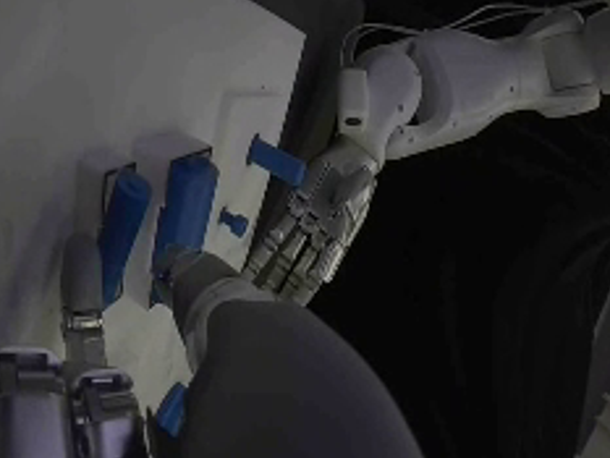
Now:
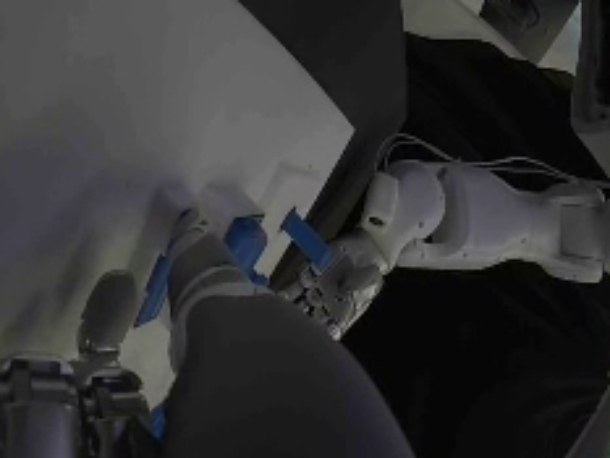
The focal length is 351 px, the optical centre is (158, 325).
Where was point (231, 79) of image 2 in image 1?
[124, 19]
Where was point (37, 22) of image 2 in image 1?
out of view
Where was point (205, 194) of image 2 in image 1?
[135, 148]
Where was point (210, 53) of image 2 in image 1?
[86, 0]
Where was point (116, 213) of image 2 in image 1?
[35, 202]
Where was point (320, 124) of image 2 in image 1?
[264, 40]
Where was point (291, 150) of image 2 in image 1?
[233, 74]
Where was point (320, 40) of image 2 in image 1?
out of view
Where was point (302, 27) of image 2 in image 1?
out of view
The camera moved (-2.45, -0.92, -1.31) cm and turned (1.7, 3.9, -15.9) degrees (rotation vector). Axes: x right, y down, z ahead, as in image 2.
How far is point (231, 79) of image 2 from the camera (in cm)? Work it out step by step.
In image 1: (124, 19)
Lens distortion: too large to triangulate
Depth by eye ≈ 12.6 cm
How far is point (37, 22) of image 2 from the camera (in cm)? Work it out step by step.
In image 1: out of view, so can't triangulate
Depth by eye ≈ 6.5 cm
